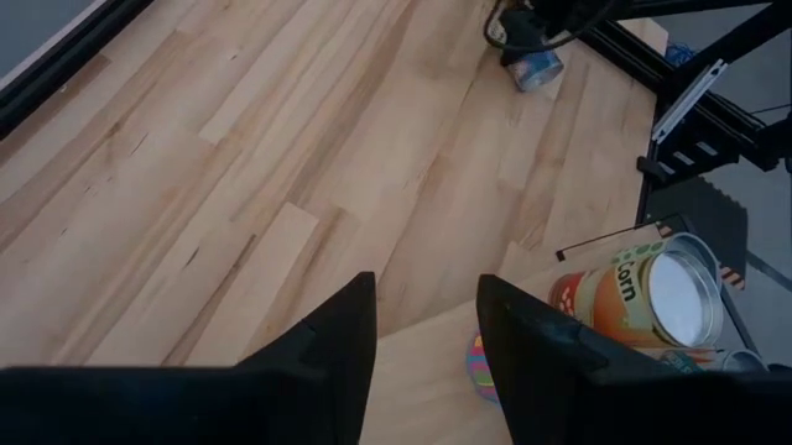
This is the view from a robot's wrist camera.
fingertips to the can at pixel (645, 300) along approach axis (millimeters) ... 141
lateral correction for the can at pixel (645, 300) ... right
